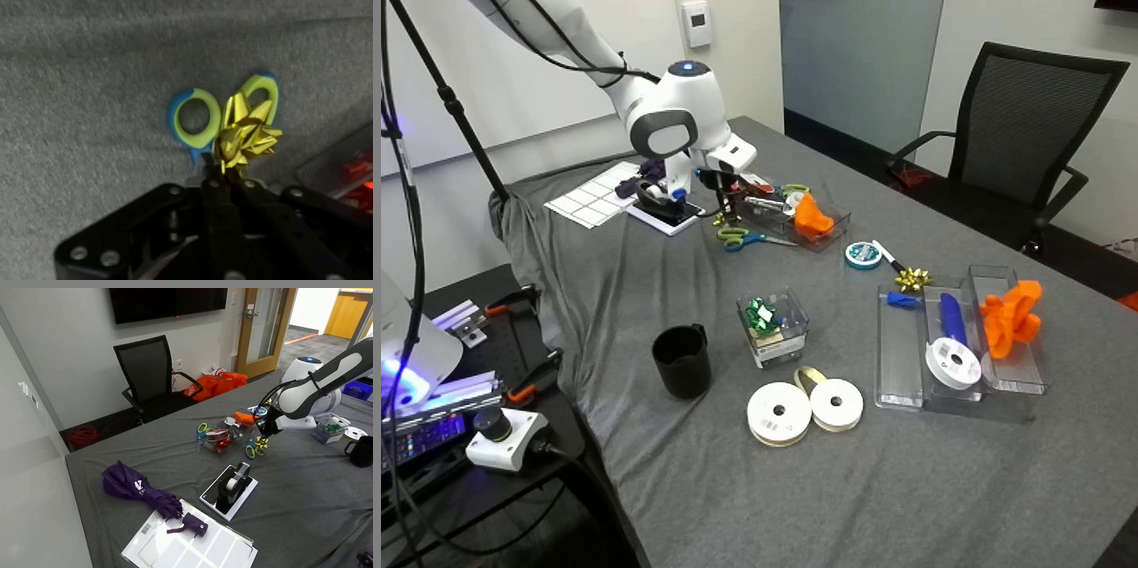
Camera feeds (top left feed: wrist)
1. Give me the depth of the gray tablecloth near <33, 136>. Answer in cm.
That's 21.2 centimeters.
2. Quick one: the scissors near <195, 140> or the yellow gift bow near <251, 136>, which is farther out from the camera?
My answer is the scissors.
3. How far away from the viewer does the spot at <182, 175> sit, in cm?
Close to 26.1 centimeters.
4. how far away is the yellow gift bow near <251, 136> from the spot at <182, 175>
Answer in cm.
Approximately 11.8 centimeters.
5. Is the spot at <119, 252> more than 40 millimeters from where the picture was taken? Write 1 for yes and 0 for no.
1
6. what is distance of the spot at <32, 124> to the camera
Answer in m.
Approximately 0.208 meters.
